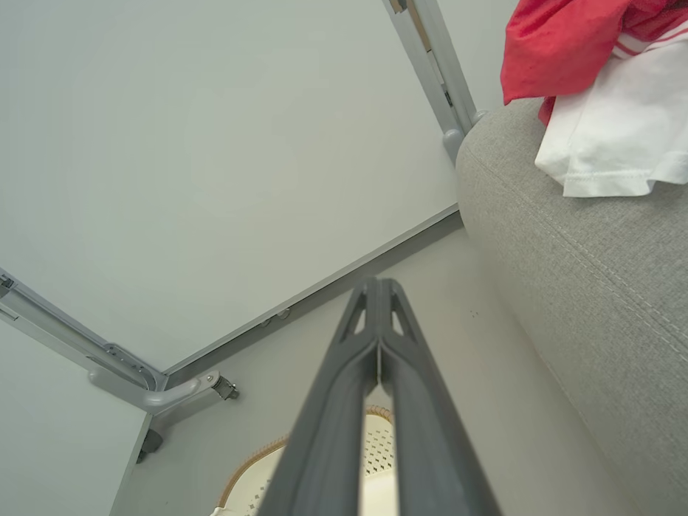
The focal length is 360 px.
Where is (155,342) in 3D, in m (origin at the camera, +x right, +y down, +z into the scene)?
(-0.485, 0.220, 0.953)

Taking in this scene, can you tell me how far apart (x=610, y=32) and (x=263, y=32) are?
1.792 feet

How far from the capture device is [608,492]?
38.3 centimetres

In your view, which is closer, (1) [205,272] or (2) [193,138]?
(2) [193,138]

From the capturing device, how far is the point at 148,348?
96.2 centimetres

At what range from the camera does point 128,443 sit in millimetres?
821

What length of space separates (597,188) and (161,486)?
101.0cm

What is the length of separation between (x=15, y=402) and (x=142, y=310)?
0.287 metres

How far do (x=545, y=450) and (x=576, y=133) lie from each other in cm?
40.6

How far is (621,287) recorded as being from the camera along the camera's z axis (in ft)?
0.699

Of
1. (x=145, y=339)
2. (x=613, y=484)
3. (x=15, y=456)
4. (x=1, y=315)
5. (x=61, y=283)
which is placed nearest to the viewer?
(x=613, y=484)

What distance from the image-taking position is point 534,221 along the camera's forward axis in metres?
0.298

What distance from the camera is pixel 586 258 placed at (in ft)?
0.790

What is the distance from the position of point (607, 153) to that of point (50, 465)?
37.68 inches

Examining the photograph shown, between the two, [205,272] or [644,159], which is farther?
[205,272]

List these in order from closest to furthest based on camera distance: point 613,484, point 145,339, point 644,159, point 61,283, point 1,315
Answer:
point 644,159
point 613,484
point 1,315
point 61,283
point 145,339

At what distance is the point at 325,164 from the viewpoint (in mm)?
736

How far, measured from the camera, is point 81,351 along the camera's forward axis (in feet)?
2.845

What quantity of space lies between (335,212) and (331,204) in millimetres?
22

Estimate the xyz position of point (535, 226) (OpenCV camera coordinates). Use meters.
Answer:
(0.162, -0.027, 0.295)

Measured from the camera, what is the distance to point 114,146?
0.683m

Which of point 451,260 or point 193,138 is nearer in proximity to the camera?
point 193,138

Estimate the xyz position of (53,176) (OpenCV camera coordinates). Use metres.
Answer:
(-0.553, -0.155, 0.704)
